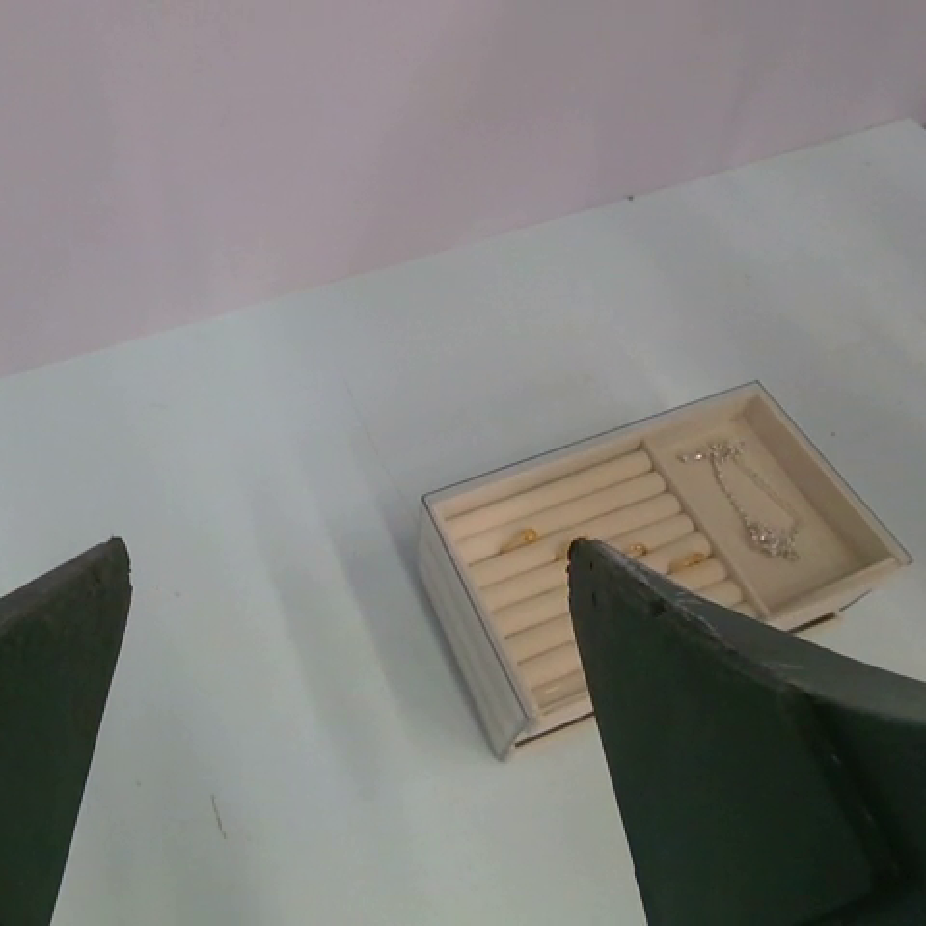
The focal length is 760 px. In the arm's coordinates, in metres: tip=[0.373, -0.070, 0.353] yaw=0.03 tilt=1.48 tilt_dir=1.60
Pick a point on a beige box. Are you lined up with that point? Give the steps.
Beige box: at (463, 629)
Spot straight below the gripper: (376, 832)
Offset right in the image ≈ 0.054 m
Offset up in the image ≈ 0.098 m
Image right, in the arm's axes = (cos(yaw), sin(yaw)) = (cos(0.03), sin(0.03)) = (1.000, 0.030)
Image up, in the arm's axes = (-sin(yaw), cos(yaw)) = (-0.030, 1.000)
Move = offset right × image right + offset up × image up = 0.054 × (1.000, 0.030) + 0.098 × (-0.030, 1.000) = (0.051, 0.100) m
Target = tip + move = (0.373, -0.070) + (0.051, 0.100) = (0.424, 0.030) m
Distance to move = √(0.051² + 0.100²) = 0.112 m
Lined up (within 0.02 m)? 0.112 ≥ 0.02, so no
